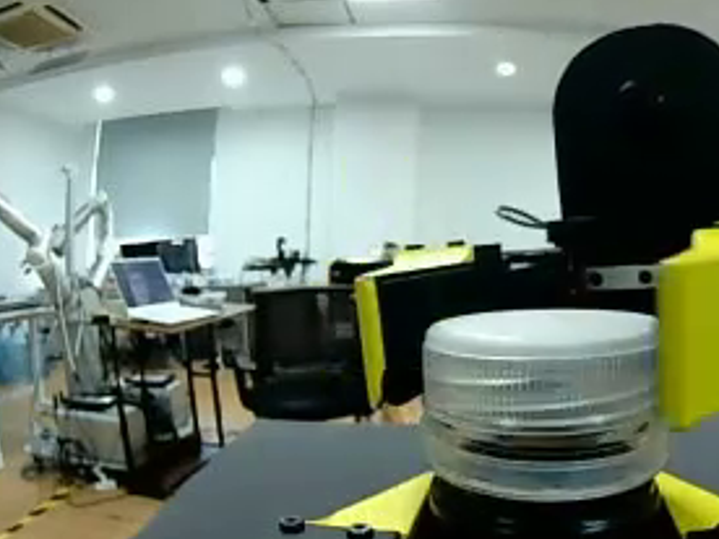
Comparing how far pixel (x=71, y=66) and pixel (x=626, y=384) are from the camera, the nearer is pixel (x=626, y=384).
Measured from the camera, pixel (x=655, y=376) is 0.08 metres away.
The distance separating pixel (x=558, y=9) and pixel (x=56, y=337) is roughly 2.99 metres.
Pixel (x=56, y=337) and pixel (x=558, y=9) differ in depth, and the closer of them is pixel (x=56, y=337).
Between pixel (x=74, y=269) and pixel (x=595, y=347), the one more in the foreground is pixel (x=595, y=347).
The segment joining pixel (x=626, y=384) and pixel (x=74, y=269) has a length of 2.70 metres.
